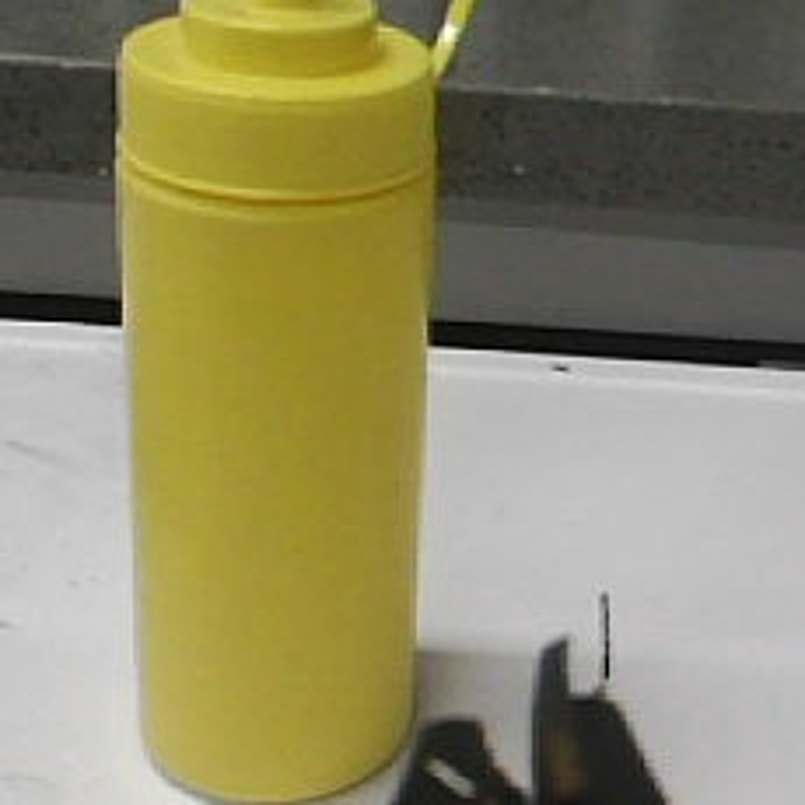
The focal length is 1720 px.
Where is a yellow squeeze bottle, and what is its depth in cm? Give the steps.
Pixel: (274, 148)
Edges: (123, 228), (428, 266)
Size in the image = √((428 − 123)² + (266 − 228)²) = 307 px
True size ≈ 6.0 cm
Distance from the camera = focal length × true size / size in the image = 1720 × 6.0 / 307 = 33.6 cm
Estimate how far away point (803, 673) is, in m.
0.439
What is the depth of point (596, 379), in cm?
58.3
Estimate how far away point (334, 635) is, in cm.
36.6
